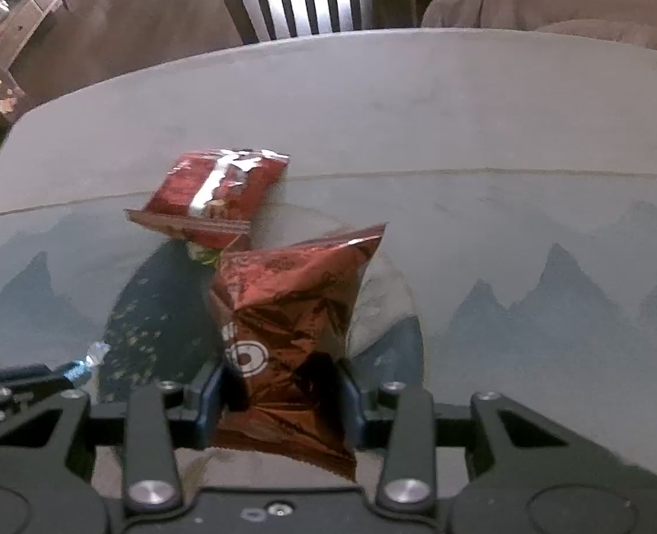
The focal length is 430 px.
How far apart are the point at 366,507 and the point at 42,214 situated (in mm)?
459

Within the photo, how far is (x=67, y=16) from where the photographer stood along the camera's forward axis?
2245 millimetres

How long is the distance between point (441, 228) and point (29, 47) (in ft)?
9.697

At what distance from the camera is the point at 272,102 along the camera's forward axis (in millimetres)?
384

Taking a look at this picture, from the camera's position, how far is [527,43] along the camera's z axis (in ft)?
1.211

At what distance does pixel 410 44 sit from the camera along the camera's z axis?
1.274 ft

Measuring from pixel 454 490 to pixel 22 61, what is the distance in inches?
117.82

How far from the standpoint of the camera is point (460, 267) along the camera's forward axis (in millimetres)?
290

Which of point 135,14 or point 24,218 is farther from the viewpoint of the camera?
point 135,14

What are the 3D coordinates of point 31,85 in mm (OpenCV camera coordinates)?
(-1694, -1074, 1917)

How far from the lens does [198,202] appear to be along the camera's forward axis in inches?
11.71

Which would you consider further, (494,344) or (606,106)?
(606,106)

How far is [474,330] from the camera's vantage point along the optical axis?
27.1 centimetres

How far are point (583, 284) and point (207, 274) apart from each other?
27.9 cm

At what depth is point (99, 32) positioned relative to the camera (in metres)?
2.021

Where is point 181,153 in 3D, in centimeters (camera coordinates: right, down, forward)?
(-13.5, -10.7, 37.7)

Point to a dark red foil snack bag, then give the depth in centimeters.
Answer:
(291, 330), 12.2 centimeters

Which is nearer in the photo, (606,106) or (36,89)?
(606,106)
